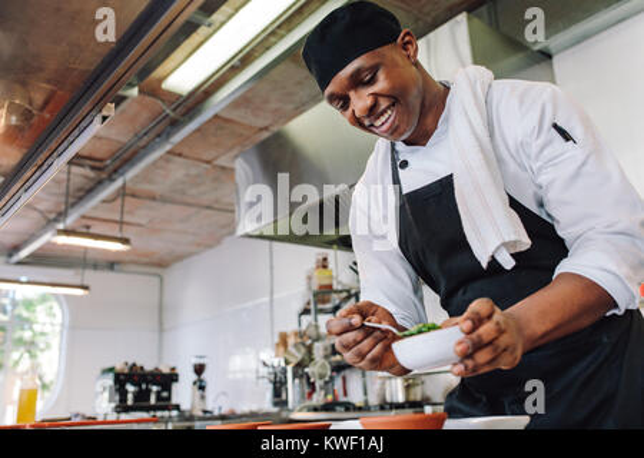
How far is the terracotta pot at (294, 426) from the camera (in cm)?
79.6
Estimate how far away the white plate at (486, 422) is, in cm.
64.6
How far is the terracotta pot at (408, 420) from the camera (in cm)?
63.9
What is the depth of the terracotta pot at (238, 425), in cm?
82.7
